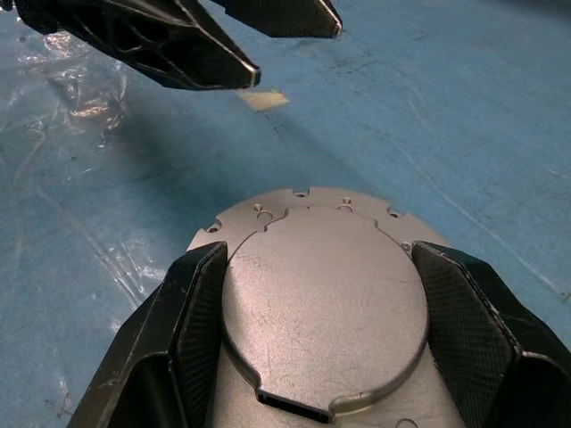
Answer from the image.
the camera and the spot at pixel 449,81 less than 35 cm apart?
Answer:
Yes
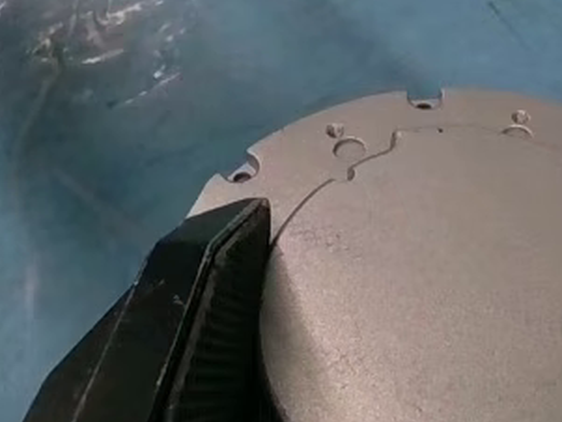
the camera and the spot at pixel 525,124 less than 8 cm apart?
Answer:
No
